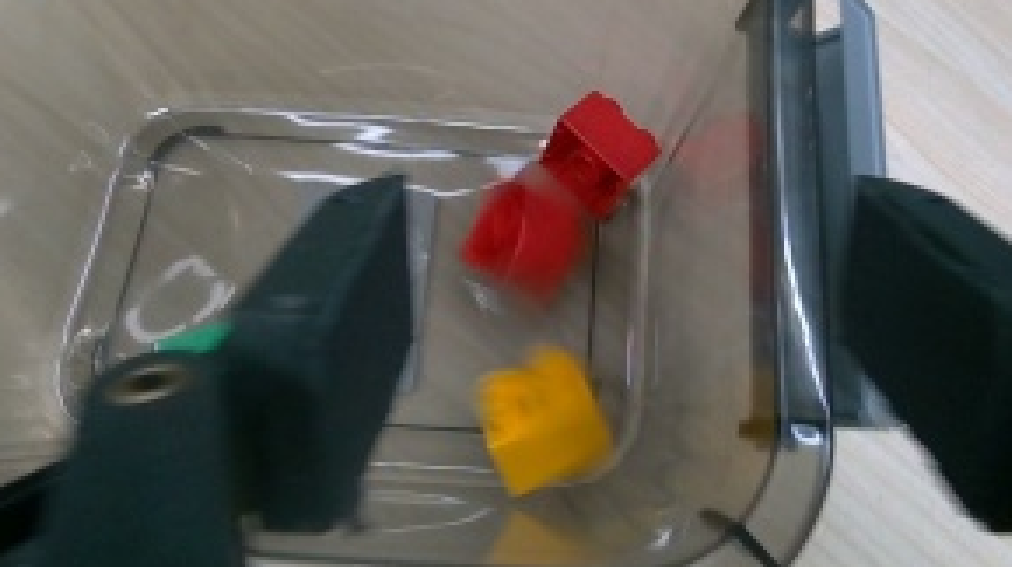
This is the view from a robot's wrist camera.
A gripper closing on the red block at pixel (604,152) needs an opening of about 32 mm.
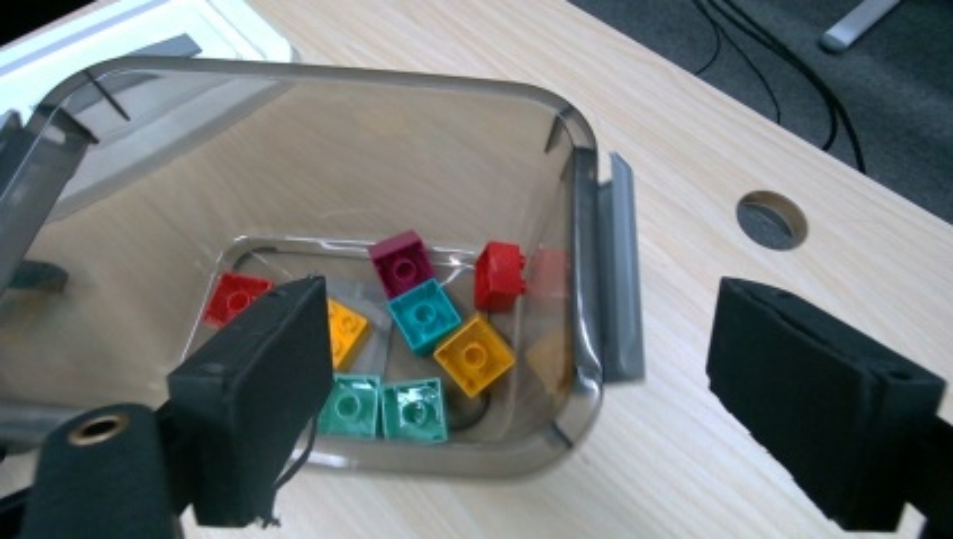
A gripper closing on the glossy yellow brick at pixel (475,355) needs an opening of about 34 mm.
